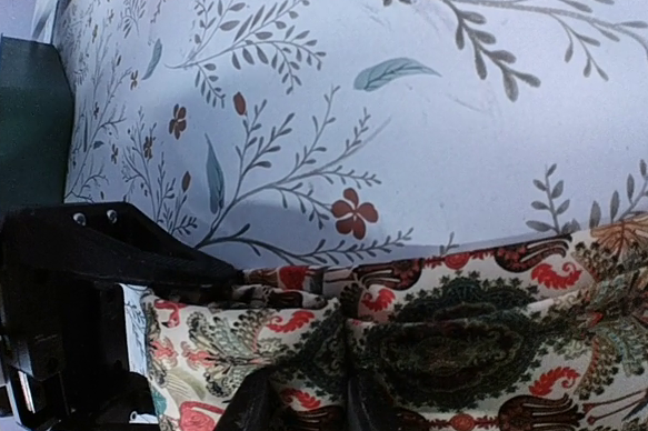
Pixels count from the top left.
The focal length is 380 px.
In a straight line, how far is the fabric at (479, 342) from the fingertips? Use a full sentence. The distance separating the fabric at (479, 342) from the fingertips is 48 millimetres.
